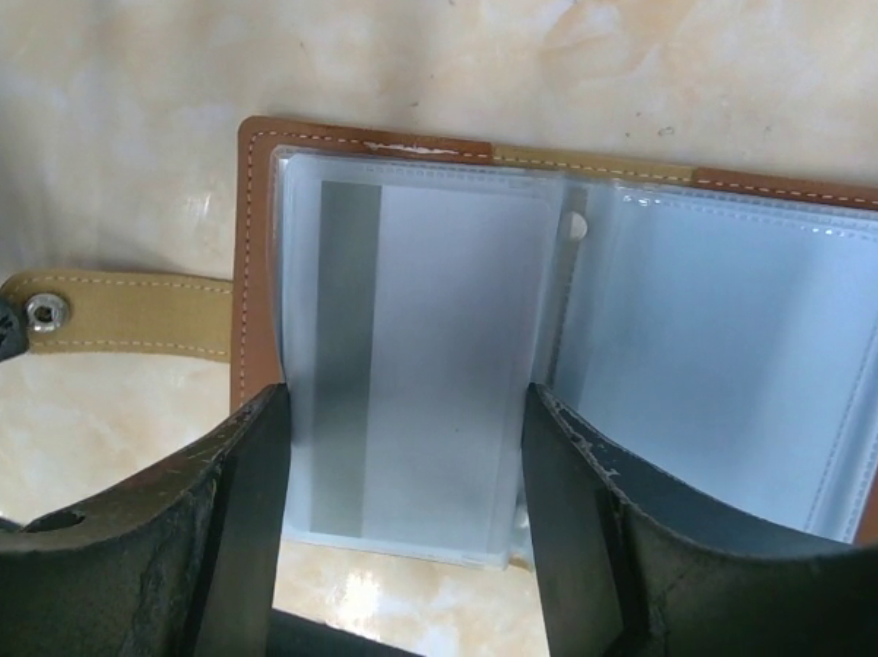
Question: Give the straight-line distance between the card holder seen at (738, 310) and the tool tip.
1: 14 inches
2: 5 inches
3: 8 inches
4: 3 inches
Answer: 4

